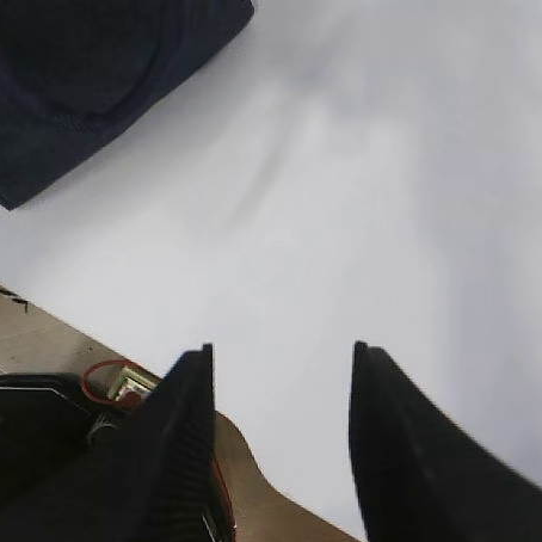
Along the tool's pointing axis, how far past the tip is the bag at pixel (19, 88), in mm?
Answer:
About 187 millimetres, forward only.
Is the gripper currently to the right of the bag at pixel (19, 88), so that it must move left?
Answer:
yes
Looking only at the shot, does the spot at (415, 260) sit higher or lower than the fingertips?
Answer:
The spot at (415, 260) is higher in the shot.
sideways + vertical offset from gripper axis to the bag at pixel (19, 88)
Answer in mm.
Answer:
It's 118 millimetres to the left and 34 millimetres up in the gripper's frame.
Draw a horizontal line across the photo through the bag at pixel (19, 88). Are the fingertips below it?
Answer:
Yes.
